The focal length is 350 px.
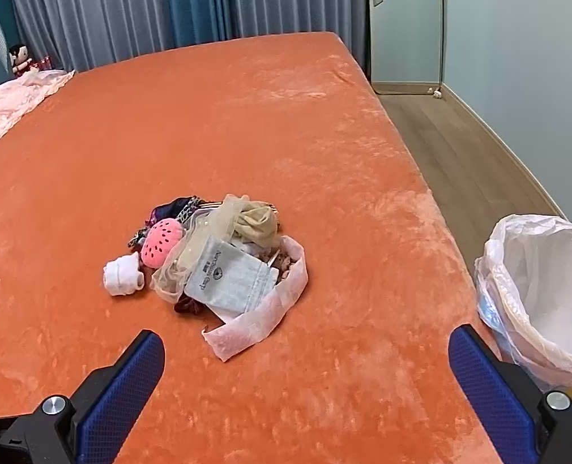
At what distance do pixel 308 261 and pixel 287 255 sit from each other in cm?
3.1

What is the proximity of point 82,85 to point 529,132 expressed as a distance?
2.056m

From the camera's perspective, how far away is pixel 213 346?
0.360m

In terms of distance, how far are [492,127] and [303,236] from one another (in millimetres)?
1561

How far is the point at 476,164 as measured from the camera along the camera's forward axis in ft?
4.711

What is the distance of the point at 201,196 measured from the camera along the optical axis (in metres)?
0.597

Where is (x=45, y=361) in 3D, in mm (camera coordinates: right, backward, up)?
(-328, -365, -175)

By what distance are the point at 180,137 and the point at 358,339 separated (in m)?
0.622

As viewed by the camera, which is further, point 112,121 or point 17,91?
point 17,91

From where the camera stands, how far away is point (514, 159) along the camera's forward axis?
1345 mm

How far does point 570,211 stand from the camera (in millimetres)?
1012

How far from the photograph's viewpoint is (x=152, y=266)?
44.1cm

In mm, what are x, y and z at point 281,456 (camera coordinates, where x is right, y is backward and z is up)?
(-7, -283, -214)

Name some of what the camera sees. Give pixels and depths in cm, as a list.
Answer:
- pale pink strip [257,321]: 37.6 cm
- bed [190,132]: 78.9 cm
- grey printed pouch [227,282]: 40.1 cm
- white rolled sock [123,276]: 42.7 cm

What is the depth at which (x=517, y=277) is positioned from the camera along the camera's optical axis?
484mm

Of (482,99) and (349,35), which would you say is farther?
(349,35)

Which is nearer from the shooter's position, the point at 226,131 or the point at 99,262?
the point at 99,262

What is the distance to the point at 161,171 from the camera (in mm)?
675
